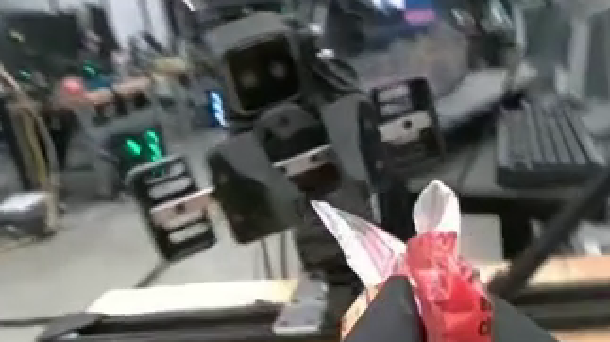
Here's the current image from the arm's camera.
how far away is the point at column 23, row 104 from the camera in this shot
[centimeters] Answer in JSON. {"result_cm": 455}
Out of the point at column 27, row 142 and the point at column 527, row 188, which one is the farther away? Answer in JSON. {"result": "point at column 27, row 142"}
In three-dimensional space, how far apart are the point at column 53, row 248 and the red food packet located at column 440, row 316? [centimeters] Answer in JSON. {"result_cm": 421}
